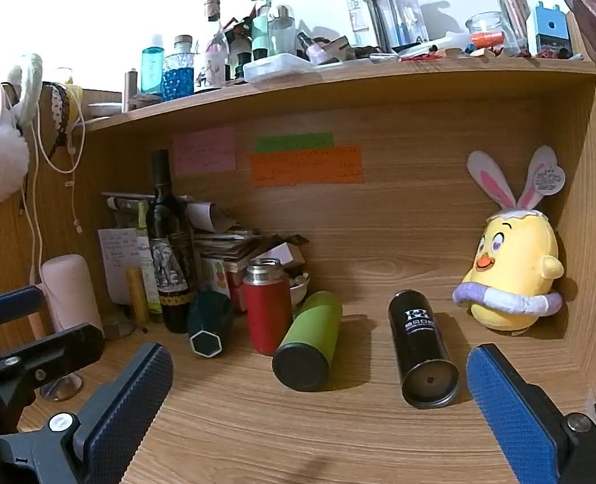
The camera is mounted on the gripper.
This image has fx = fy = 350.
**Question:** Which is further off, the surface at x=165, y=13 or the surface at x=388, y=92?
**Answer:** The surface at x=165, y=13

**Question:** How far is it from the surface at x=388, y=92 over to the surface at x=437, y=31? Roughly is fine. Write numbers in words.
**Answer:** Two hundred nine millimetres

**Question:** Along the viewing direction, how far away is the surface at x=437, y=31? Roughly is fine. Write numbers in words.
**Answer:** Four hundred ninety-two millimetres

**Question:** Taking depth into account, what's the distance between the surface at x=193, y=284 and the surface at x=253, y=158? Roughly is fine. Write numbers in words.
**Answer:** Two hundred fifty-seven millimetres

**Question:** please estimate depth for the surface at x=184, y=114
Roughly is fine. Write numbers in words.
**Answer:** Four hundred seventy-five millimetres

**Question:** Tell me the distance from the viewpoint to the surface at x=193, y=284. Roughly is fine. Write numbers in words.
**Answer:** Five hundred forty-six millimetres

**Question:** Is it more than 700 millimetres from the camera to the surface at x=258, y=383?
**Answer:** No

